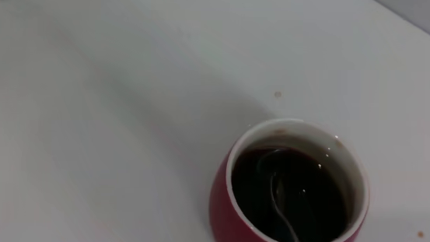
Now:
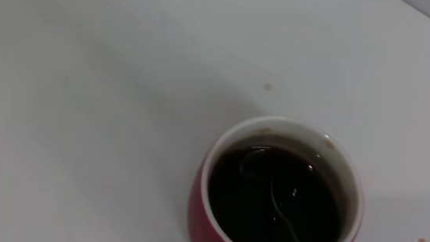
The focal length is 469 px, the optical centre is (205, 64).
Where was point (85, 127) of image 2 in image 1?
[115, 132]
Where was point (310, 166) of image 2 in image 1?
[320, 165]
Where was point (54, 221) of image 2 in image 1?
[88, 216]
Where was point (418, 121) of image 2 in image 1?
[416, 126]
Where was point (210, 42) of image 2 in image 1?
[225, 55]
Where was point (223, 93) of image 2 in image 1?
[238, 102]
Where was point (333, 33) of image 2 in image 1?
[337, 47]
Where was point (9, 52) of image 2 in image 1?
[44, 65]
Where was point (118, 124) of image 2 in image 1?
[144, 129]
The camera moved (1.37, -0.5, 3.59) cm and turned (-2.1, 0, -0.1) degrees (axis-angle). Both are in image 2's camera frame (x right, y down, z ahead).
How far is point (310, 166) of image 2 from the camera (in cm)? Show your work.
In image 1: (320, 165)
Lens distortion: small
Corrected for the turn = (320, 165) rotated by (2.1, 0, 0.1) degrees = (319, 147)
Shift in y = 147 - 166 = -19 px
Pixels from centre = 147 - 64 = 83 px
Depth = (focal length · move down - pixels from centre · move ahead) / shift = (469 · (-0.5) - 83 · 3.59) / (-19) = (-234.5 - 297.97) / (-19) = -532.47 / (-19) = 28.0 cm
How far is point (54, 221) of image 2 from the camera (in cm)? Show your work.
In image 1: (88, 216)
Lens distortion: small
Corrected for the turn = (88, 216) rotated by (2.1, 0, 0.1) degrees = (89, 197)
Shift in x = 89 - 54 = 35 px
Pixels from centre = 89 - 205 = -116 px
Depth = (focal length · move right - pixels from centre · move ahead) / shift = (469 · 1.37 - (-116) · 3.59) / 35 = (642.53 - (-416.44)) / 35 = 1058.97 / 35 = 30.3 cm
